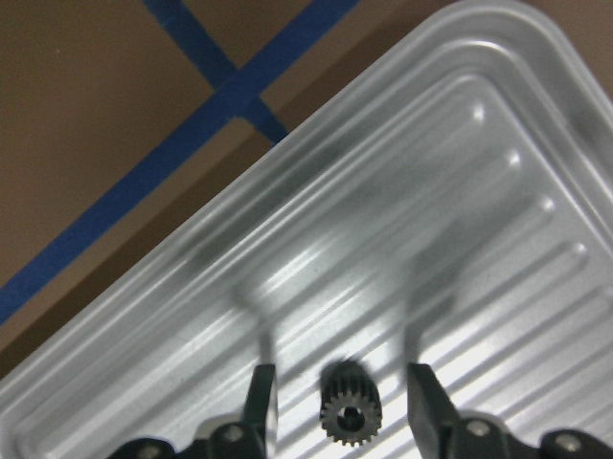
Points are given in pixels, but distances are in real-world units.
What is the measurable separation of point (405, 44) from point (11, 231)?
0.481 feet

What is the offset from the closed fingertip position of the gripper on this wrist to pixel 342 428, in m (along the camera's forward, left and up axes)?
(-0.012, 0.001, -0.008)

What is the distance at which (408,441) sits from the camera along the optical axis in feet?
0.53

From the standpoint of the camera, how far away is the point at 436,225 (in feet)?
0.48

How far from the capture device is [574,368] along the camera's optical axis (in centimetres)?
15.3

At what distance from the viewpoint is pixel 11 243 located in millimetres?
157

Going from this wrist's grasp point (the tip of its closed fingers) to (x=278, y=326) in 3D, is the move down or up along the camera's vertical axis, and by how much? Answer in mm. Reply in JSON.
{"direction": "up", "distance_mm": 25}

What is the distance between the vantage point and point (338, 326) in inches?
6.07

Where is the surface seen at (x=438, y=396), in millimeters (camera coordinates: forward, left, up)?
(131, -37, -50)

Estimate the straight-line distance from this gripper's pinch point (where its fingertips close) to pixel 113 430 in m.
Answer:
0.09

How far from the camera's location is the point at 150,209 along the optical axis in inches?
5.99

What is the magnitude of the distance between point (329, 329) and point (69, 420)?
105 mm

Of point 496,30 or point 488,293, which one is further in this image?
point 488,293

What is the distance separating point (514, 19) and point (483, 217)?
0.06 m

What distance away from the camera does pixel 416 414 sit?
0.483ft

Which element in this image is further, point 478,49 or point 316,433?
point 316,433

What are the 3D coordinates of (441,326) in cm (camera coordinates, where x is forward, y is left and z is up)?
(15.3, -4.4, -3.5)

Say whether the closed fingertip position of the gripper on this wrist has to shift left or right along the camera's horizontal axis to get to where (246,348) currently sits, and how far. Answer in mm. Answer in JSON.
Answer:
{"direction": "left", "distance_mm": 34}

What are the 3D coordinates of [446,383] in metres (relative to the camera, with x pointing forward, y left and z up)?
(0.156, -0.047, -0.056)

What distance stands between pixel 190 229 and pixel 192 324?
3.5 centimetres

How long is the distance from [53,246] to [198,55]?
8.4 centimetres

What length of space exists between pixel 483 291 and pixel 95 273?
0.14 metres

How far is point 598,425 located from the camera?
156 mm

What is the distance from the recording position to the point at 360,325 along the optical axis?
0.504ft

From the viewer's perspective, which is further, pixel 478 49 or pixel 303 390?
pixel 303 390
